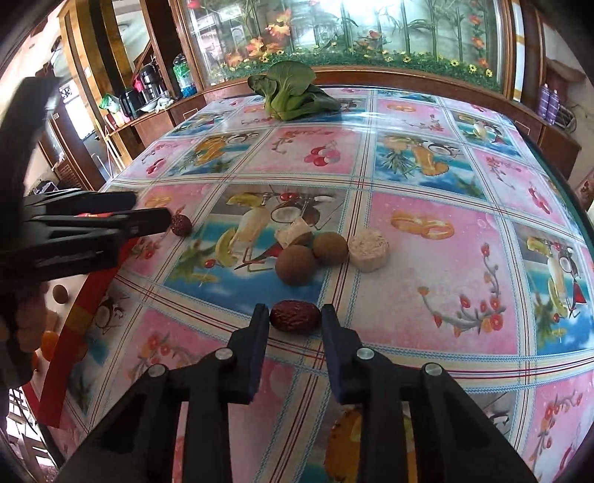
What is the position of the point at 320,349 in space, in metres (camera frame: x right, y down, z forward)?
(0.014, 0.053, 0.116)

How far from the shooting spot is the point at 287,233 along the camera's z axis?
148 millimetres

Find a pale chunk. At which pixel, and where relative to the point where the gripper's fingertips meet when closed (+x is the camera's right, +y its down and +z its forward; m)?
(293, 232), offset (-0.002, -0.049, 0.018)

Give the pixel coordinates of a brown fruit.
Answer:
(59, 293)

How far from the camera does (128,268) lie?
0.595ft

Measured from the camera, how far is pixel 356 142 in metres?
0.247

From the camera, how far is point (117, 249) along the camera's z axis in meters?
0.089

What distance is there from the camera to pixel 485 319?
10.2 centimetres

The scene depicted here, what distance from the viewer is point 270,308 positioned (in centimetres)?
13.6

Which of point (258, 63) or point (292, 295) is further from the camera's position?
point (258, 63)

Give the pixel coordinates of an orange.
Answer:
[48,341]

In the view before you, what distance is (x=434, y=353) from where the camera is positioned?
3.94 inches

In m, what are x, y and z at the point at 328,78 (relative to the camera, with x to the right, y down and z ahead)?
(0.167, -0.844, 0.882)

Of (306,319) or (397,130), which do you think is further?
(397,130)

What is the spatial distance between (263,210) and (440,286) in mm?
150

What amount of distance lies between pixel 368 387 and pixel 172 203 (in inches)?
10.13

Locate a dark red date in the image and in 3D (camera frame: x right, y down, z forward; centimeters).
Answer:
(294, 315), at (0.0, 3.4, 11.6)

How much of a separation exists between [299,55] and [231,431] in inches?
53.29

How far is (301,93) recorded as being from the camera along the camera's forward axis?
0.936 feet

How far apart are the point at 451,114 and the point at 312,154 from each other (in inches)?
11.68

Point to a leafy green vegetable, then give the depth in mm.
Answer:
(293,93), 289 mm

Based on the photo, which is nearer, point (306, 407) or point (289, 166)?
point (306, 407)
